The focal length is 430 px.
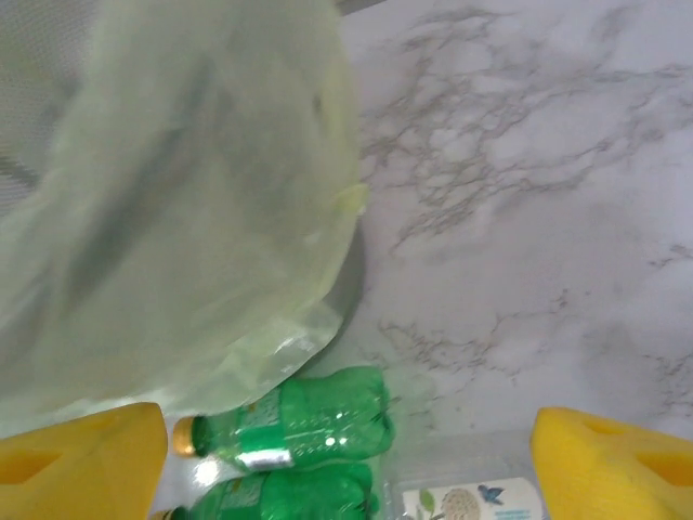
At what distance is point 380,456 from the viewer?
0.28 m

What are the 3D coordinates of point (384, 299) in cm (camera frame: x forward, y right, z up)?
(35.2, 3.2, -3.0)

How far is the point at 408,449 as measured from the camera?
0.980 ft

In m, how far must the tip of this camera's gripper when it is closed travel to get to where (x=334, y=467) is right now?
0.21

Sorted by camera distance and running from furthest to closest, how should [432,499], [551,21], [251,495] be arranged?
[551,21], [251,495], [432,499]

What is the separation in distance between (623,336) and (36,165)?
433 millimetres

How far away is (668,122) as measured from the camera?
0.35 meters

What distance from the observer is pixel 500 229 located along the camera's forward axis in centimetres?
35.0

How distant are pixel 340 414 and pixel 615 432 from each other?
0.725 feet

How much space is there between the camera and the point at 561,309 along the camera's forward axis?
1.055 feet

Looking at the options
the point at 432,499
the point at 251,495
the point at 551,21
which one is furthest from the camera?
the point at 551,21

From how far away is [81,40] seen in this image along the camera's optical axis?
0.27 m

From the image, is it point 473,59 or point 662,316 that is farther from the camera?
point 473,59

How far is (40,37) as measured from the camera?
25.5 centimetres

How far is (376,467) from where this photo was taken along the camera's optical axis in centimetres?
27.1

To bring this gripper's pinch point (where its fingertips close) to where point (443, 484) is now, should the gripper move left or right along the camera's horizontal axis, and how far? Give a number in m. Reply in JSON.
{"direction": "right", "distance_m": 0.056}

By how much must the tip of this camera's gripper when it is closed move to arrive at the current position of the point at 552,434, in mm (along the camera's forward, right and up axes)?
(-8, 41, 2)

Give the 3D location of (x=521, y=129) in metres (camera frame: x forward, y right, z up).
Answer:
(0.372, 0.154, 0.118)

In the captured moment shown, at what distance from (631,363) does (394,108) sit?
0.29m

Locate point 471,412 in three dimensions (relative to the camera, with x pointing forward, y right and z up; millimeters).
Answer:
(313, 92, -110)

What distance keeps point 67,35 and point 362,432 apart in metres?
0.31

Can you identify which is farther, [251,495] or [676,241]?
[676,241]

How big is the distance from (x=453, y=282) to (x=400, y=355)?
7.3cm

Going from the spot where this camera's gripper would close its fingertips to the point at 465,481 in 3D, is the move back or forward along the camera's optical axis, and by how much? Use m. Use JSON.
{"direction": "forward", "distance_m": 0.154}

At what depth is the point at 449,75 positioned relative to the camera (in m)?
0.40

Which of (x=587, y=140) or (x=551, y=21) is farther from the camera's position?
(x=551, y=21)
